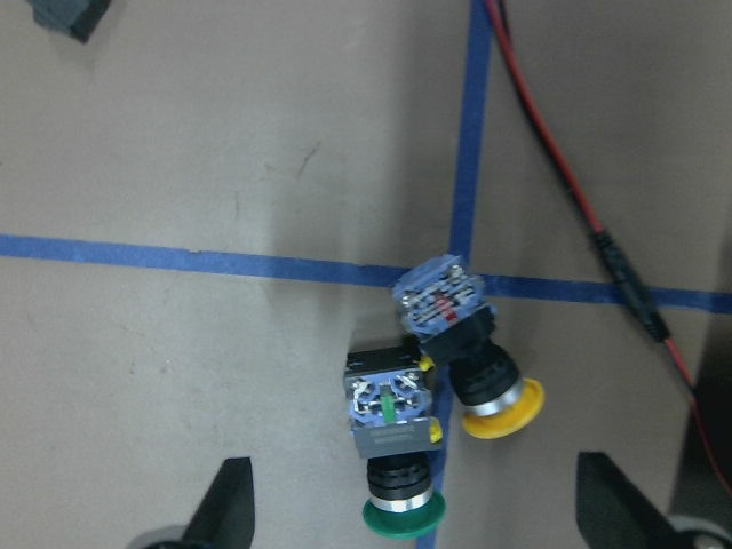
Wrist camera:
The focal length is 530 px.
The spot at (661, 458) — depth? 0.265 metres
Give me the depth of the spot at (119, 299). 0.242 metres
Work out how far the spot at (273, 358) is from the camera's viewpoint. 0.250 metres
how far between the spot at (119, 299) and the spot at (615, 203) 0.229 metres
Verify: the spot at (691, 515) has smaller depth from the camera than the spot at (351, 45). no
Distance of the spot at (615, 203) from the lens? 0.239 metres
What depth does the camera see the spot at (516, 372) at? 0.227 metres
